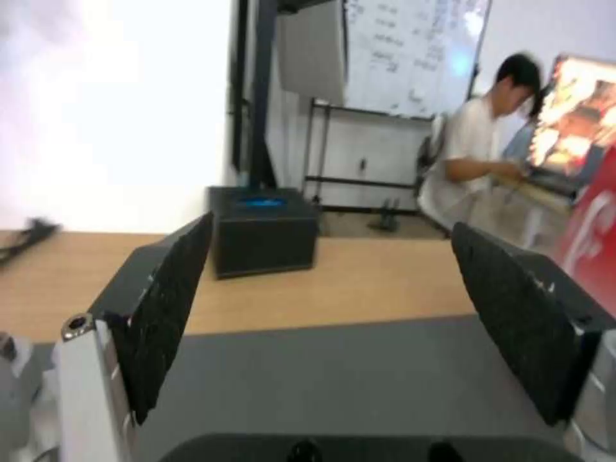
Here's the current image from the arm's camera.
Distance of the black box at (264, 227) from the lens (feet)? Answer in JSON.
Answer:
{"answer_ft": 1.9}
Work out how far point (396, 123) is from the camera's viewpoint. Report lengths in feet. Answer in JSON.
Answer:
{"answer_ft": 11.0}
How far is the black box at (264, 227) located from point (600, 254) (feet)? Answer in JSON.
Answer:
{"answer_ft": 1.6}
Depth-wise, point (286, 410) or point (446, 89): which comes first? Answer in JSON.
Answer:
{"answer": "point (286, 410)"}
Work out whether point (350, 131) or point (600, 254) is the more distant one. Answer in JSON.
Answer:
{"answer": "point (350, 131)"}
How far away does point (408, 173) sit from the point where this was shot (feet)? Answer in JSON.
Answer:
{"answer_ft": 11.7}
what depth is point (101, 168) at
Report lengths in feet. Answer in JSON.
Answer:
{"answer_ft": 2.0}
